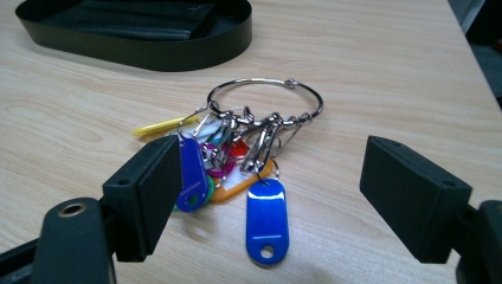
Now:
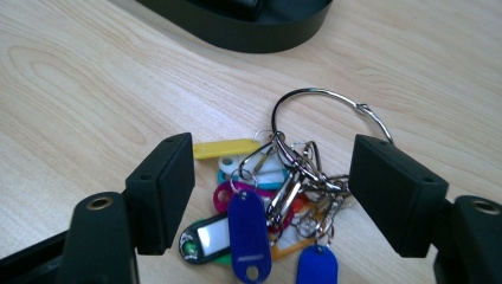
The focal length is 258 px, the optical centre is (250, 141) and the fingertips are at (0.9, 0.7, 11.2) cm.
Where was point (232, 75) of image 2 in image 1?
[177, 85]
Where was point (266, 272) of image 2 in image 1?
[205, 196]
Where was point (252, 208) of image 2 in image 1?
[189, 149]
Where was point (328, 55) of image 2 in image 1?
[257, 60]
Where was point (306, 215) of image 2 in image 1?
[247, 157]
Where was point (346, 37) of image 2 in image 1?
[271, 48]
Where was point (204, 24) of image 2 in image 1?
[149, 54]
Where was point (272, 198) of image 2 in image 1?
[214, 148]
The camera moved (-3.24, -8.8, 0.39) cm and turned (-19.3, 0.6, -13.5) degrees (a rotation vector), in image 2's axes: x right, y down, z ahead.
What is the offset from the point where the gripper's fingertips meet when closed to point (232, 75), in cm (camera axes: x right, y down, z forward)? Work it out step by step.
Match in image 1: (177, 85)
Lens distortion: small
With the camera's turn undone = (177, 85) rotated by (19.3, -0.6, 13.5) degrees = (191, -37)
Parallax in y = -37 - 75 = -112 px
Pixels from centre = -37 - 141 = -178 px
Depth = (focal length × move down - pixels from centre × move ahead) / parallax = (258 × (-8.8) - (-178) × 0.39) / (-112) = (-2270.4 - (-69.42)) / (-112) = -2200.98 / (-112) = 19.7 cm
Right of the camera = (x - centre x) × depth / focal length = (232 - 250) × 19.7 / 258 = -1.4 cm
Down from the camera = (y - centre y) × depth / focal length = (75 - 141) × 19.7 / 258 = -5.0 cm
Offset = (right, down, depth) - fingertips = (-1.4, -5.0, 19.7) - (0.9, 0.7, 11.2) = (-2.3, -5.7, 8.5) cm
Would closing now pinch that exact spot? no
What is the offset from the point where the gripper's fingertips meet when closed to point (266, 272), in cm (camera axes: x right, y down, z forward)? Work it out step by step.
Match in image 1: (205, 196)
Lens distortion: small
With the camera's turn undone = (205, 196) rotated by (19.3, -0.6, 13.5) degrees = (201, 97)
Parallax in y = 97 - 272 = -175 px
Pixels from centre = 97 - 141 = -44 px
Depth = (focal length × move down - pixels from centre × move ahead) / parallax = (258 × (-8.8) - (-44) × 0.39) / (-175) = (-2270.4 - (-17.16)) / (-175) = -2253.24 / (-175) = 12.9 cm
Right of the camera = (x - centre x) × depth / focal length = (266 - 250) × 12.9 / 258 = 0.8 cm
Down from the camera = (y - centre y) × depth / focal length = (272 - 141) × 12.9 / 258 = 6.6 cm
Offset = (right, down, depth) - fingertips = (0.8, 6.6, 12.9) - (0.9, 0.7, 11.2) = (-0.1, 5.9, 1.7) cm
Would closing now pinch that exact spot? no
